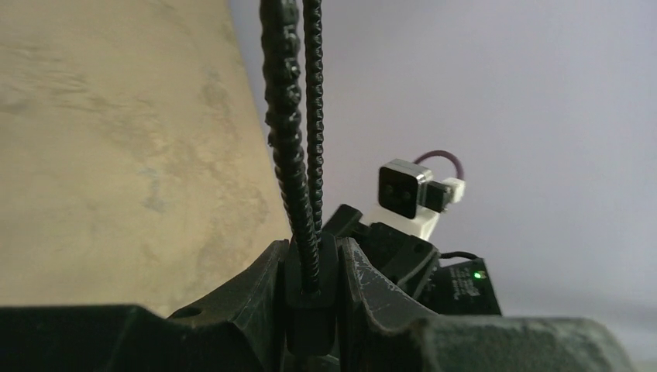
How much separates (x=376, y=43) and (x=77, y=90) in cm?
52.5

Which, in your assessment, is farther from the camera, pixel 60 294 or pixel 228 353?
pixel 60 294

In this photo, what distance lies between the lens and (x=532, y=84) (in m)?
0.612

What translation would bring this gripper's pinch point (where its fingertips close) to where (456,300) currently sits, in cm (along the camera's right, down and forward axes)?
(11.5, 7.1, 13.9)

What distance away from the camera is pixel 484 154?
2.144 feet

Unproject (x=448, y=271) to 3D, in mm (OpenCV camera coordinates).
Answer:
(106, 76, 306)

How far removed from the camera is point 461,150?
2.177 ft

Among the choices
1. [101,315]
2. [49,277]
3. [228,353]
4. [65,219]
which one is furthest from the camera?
[65,219]

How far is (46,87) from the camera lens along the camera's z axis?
0.306 metres

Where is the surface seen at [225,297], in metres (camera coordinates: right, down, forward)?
(-0.027, 0.027, 0.082)

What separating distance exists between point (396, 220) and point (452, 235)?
45.2cm

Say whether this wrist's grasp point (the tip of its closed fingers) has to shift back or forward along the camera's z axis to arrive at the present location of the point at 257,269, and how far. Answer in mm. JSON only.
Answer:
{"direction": "back", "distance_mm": 44}

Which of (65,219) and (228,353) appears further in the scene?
(65,219)

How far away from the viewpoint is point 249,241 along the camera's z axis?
57.4 centimetres

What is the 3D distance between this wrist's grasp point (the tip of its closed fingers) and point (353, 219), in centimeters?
13.4

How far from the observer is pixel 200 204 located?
18.61 inches

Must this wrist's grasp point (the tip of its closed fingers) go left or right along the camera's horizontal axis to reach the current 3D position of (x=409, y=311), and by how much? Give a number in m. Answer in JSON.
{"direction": "right", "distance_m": 0.025}

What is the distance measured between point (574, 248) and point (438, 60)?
0.449 metres

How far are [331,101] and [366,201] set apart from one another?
0.228m

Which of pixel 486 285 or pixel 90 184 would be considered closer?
pixel 486 285

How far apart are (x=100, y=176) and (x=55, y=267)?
9.9 centimetres

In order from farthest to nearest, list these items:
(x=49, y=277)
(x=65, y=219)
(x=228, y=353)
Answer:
1. (x=65, y=219)
2. (x=49, y=277)
3. (x=228, y=353)

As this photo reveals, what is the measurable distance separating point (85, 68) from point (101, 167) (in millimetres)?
108

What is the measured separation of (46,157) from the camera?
29.1 centimetres

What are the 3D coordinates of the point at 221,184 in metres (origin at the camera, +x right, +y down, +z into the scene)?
(-0.180, -0.007, 0.537)

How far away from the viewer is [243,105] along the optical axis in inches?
26.54

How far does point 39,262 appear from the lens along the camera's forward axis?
10.53 inches
